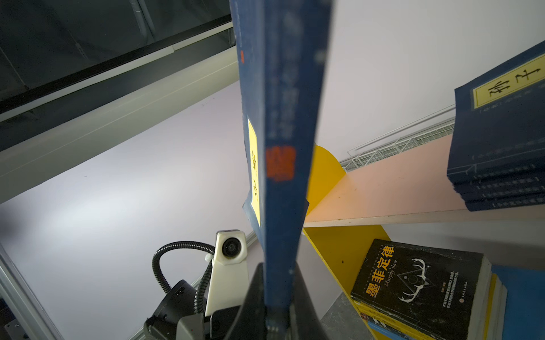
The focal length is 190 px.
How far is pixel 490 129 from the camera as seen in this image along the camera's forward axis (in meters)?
0.16

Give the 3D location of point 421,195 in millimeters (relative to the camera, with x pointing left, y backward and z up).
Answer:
(-176, -231, -36)

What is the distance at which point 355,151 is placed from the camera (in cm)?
69.1

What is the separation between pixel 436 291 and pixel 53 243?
99.5cm

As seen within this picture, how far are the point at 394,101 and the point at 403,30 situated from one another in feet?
0.49

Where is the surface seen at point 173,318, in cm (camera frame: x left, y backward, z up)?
(12.5, -23.4, -17.8)

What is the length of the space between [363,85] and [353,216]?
1.308ft

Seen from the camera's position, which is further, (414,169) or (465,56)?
(465,56)

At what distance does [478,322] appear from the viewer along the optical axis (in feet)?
0.88

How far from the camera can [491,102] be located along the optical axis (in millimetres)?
182

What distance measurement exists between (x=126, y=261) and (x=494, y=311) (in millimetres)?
895

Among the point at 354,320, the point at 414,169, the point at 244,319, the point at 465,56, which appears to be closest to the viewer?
the point at 244,319

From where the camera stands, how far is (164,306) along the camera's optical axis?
0.24 meters

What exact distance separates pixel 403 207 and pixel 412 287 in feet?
0.74

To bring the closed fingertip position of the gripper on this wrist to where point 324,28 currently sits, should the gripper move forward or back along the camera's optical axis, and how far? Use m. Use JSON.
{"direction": "back", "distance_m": 0.061}

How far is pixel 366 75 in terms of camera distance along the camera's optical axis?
52.6 cm

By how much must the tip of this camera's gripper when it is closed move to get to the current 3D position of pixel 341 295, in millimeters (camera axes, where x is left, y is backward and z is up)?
(-259, -655, -435)

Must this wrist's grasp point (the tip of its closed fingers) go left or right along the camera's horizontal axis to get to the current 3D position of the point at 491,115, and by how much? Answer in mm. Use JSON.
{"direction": "right", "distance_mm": 198}

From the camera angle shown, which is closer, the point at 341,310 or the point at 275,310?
the point at 275,310

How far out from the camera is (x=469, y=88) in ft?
0.69

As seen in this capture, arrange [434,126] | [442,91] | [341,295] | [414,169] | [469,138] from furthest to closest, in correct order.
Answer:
[341,295]
[434,126]
[442,91]
[414,169]
[469,138]

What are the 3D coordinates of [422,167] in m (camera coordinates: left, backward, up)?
(-0.219, -0.285, -0.006)

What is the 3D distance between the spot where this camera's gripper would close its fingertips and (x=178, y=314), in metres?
0.22

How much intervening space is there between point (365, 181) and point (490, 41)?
0.971 feet

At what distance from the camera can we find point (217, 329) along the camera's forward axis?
17.6 cm

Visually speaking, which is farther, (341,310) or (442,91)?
(341,310)

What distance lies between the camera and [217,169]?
2.499 ft
